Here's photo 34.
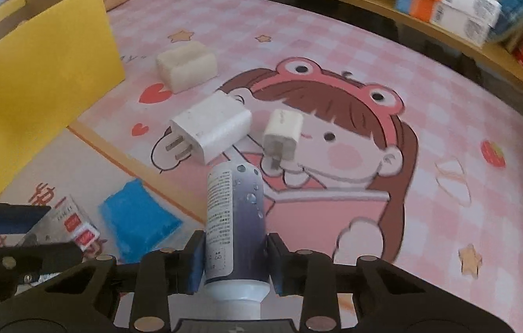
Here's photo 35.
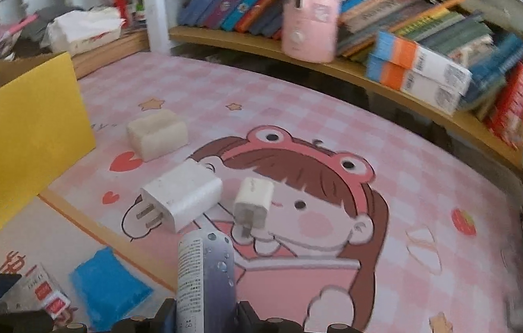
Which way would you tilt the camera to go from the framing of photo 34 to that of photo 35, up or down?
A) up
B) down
A
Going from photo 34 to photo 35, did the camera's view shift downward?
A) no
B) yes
A
